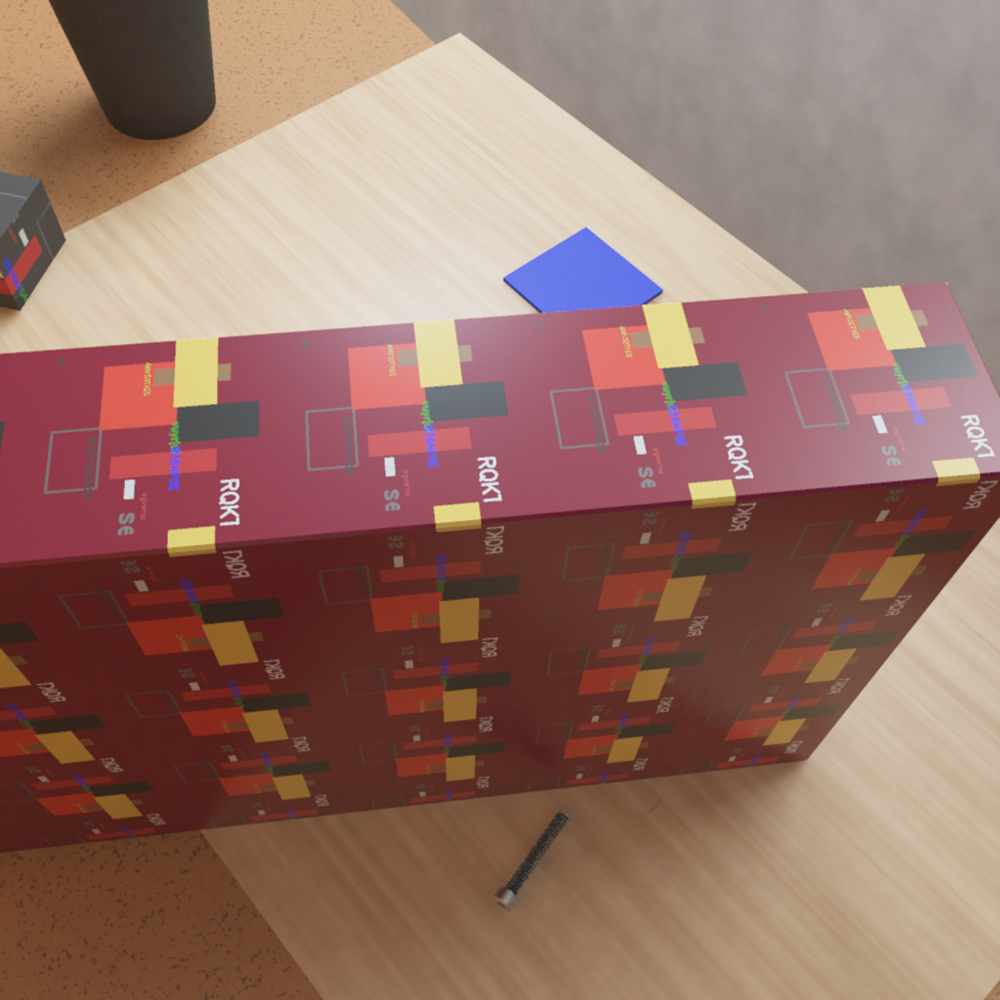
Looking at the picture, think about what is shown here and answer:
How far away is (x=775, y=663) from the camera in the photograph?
31.0 cm

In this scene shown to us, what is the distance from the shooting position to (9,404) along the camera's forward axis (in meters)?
0.24

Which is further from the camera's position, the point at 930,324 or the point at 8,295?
the point at 8,295

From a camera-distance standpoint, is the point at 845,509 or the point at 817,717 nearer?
the point at 845,509

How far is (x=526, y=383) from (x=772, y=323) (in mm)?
61

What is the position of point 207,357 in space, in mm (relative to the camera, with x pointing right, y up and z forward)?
(-66, 32, 246)

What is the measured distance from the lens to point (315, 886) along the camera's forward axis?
0.37m

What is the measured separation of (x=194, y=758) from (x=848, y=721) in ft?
0.76

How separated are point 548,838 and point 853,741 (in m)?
0.12

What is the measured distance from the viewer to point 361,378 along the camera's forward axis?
9.60 inches

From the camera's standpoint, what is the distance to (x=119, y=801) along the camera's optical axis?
339 millimetres

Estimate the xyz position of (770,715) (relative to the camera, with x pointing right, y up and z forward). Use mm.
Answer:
(86, -68, 347)

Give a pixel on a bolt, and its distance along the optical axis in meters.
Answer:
(530, 863), 0.366 meters

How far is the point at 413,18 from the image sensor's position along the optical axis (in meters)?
1.25

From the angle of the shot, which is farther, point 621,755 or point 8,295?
point 8,295

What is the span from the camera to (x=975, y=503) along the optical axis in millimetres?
244

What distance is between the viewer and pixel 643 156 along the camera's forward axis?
3.302ft

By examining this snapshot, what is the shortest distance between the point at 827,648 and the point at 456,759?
0.392 feet
